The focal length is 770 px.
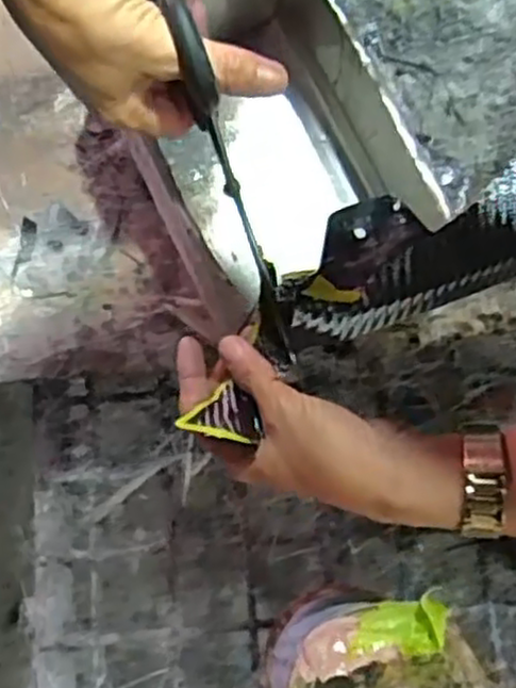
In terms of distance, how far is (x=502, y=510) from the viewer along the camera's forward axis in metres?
0.375

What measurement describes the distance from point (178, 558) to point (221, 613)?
0.157ft

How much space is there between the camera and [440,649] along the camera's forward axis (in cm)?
40.6

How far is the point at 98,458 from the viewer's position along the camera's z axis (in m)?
0.550

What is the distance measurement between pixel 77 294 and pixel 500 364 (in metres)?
0.321

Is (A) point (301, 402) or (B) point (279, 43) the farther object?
(B) point (279, 43)

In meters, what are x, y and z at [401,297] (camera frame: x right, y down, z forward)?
(0.075, -0.025, 0.413)

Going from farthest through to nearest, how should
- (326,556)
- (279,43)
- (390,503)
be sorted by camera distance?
1. (279,43)
2. (326,556)
3. (390,503)

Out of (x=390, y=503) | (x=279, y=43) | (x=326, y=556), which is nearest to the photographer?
(x=390, y=503)

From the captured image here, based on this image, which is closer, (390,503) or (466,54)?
(390,503)

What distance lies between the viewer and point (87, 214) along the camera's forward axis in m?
0.577

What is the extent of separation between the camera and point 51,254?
22.20 inches

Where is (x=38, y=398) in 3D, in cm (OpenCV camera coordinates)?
(-16.1, 4.0, 55.7)

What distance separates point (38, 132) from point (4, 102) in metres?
0.036

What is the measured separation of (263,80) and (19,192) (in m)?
0.291

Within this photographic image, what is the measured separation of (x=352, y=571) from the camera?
0.553m

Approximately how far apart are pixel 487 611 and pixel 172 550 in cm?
22.3

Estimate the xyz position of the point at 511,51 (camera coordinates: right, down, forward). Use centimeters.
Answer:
(20.5, -23.8, 63.4)

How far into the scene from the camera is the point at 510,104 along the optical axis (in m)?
0.624

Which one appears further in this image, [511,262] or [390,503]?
[511,262]

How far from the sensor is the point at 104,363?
0.553 metres

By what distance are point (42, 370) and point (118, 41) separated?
0.291m

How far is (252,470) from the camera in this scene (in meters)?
0.409
